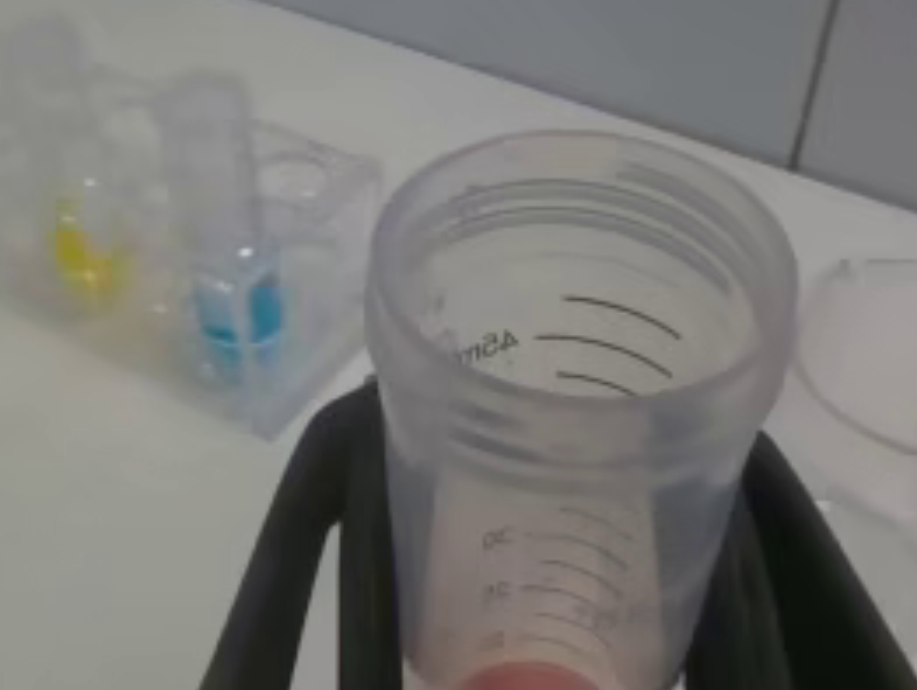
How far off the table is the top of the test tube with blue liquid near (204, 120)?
11.5 centimeters
